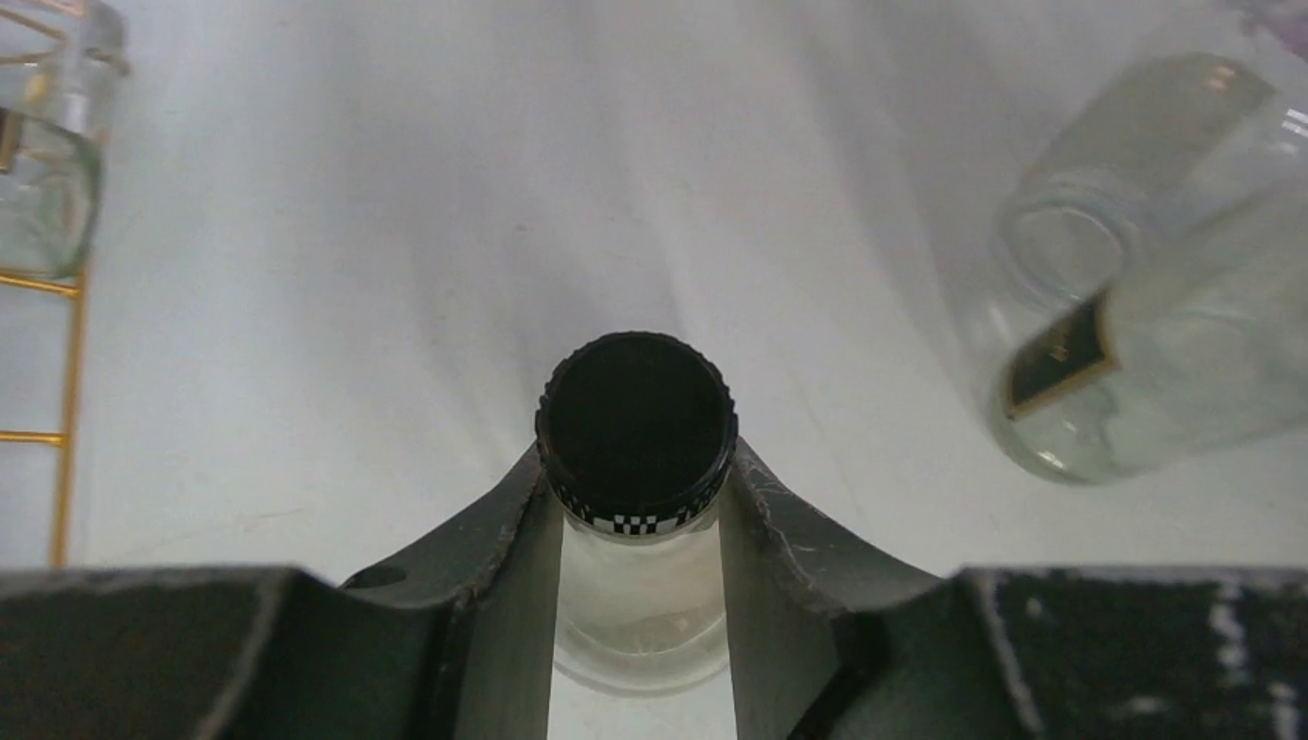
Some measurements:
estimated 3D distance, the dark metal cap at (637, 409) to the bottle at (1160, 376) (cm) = 24.6
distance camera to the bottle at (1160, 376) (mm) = 252
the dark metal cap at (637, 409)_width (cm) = 3.1
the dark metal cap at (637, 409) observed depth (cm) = 10.3
